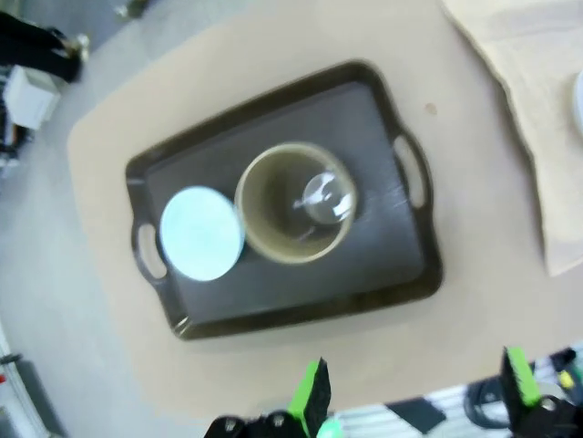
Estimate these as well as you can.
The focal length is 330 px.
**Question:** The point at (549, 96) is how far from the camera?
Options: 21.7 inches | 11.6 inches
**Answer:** 11.6 inches

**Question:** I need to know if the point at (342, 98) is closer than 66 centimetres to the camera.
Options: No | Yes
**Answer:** Yes

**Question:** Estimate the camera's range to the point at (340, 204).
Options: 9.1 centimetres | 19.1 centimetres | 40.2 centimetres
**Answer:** 40.2 centimetres

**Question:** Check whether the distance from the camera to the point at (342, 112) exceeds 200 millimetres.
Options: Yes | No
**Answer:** Yes

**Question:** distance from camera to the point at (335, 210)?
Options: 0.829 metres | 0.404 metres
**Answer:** 0.404 metres

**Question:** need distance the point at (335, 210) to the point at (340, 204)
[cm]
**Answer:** 0.9 centimetres

